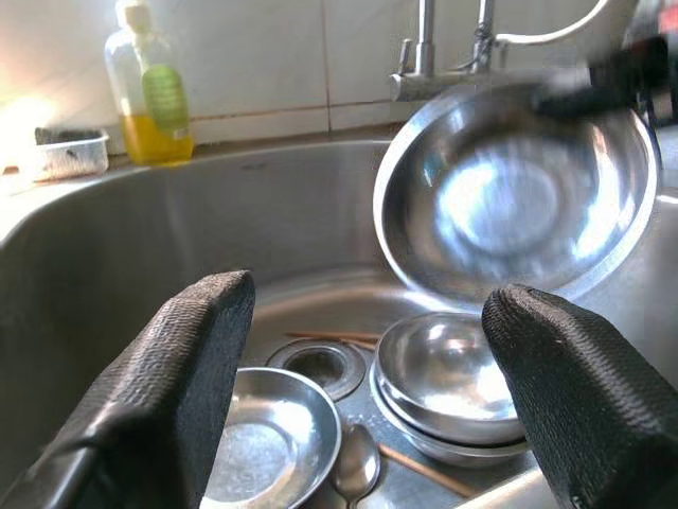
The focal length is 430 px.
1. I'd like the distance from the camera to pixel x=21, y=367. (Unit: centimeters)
Roughly 24.3 centimeters.
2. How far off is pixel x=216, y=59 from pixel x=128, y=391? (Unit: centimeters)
Roughly 51.4 centimeters.
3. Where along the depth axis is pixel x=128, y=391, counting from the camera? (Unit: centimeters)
Roughly 5.8 centimeters.
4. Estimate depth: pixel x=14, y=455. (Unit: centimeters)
Roughly 20.6 centimeters.
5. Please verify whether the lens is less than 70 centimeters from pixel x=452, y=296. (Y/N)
Y.
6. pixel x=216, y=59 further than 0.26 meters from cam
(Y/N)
Y.
